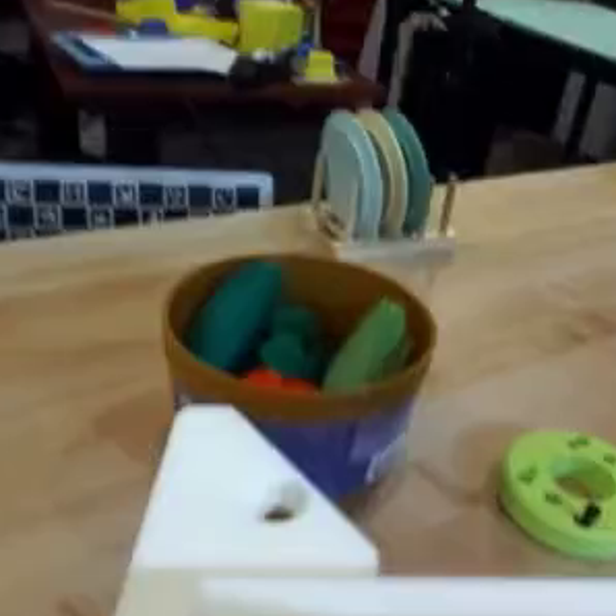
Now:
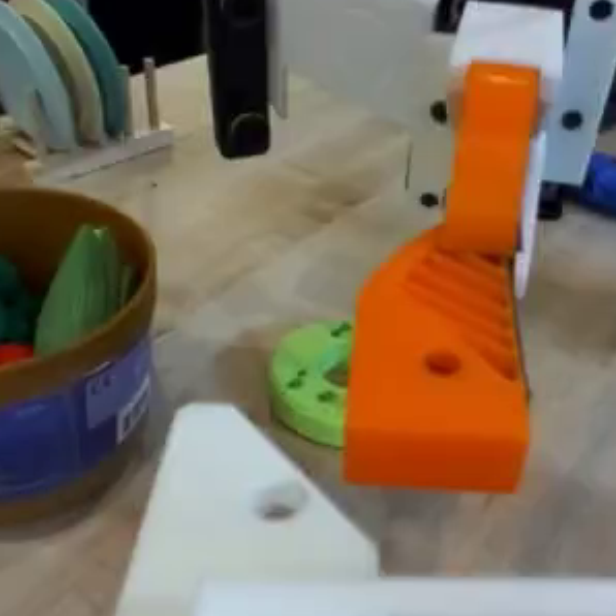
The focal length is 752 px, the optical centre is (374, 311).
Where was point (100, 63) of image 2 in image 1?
[415, 172]
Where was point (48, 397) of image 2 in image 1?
[330, 426]
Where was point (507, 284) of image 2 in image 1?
out of view
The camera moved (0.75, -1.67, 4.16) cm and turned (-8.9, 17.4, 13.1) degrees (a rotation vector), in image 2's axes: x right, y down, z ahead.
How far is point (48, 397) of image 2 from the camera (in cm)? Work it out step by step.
Same point in image 1: (330, 426)
Lens distortion: small
Corrected for the turn = (330, 426) rotated by (8.9, -17.4, -13.1) degrees = (109, 346)
Disparity in x = 109 - 48 = 61 px
Pixels from centre = 109 - 374 = -265 px
Depth = (focal length · move right - pixels from centre · move ahead) / disparity = (752 · 0.75 - (-265) · 4.16) / 61 = (564 - (-1102.4)) / 61 = 1666.4 / 61 = 27.3 cm
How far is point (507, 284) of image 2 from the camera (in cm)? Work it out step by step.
Same point in image 1: out of view, so can't triangulate
Depth by eye ≈ 19.3 cm
